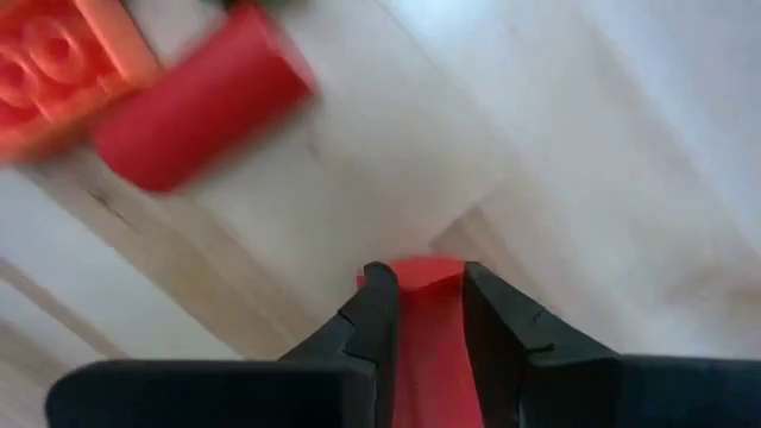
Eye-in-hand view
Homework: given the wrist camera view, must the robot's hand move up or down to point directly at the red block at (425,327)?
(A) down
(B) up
A
